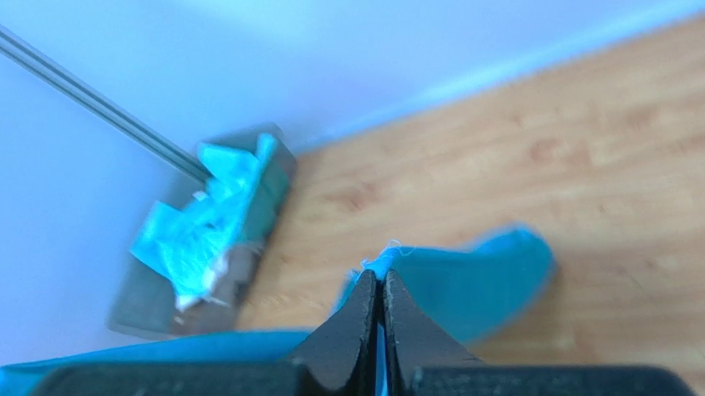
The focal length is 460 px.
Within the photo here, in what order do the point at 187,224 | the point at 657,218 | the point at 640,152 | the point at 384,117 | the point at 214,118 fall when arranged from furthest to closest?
the point at 214,118
the point at 187,224
the point at 384,117
the point at 640,152
the point at 657,218

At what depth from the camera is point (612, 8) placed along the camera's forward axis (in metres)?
0.58

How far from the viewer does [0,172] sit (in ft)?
2.75

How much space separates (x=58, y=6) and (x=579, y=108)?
0.81 m

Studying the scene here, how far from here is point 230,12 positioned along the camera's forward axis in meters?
0.72

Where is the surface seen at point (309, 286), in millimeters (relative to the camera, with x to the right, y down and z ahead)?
(-65, 137, 714)

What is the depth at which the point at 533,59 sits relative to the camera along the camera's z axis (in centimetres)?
65.6

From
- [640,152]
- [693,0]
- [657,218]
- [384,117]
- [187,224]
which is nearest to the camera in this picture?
[657,218]

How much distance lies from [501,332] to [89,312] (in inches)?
30.92

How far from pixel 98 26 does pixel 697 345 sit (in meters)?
0.93

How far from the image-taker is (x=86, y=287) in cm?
90.9

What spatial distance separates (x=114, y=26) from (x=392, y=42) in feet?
1.51

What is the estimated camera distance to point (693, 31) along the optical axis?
1.742ft

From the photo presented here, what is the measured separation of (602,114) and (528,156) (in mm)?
100

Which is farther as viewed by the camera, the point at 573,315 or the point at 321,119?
the point at 321,119

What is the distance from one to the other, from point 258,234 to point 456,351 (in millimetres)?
758

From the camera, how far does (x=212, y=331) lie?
78.7 cm

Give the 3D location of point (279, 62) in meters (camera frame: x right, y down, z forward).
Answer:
(-0.118, -0.223, 0.780)

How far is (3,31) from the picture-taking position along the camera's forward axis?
0.85 m

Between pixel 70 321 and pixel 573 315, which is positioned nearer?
pixel 573 315

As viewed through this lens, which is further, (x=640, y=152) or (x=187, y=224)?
(x=187, y=224)

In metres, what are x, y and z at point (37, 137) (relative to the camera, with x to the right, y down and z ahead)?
(-0.572, -0.109, 0.885)

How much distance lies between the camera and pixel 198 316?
79.5 centimetres
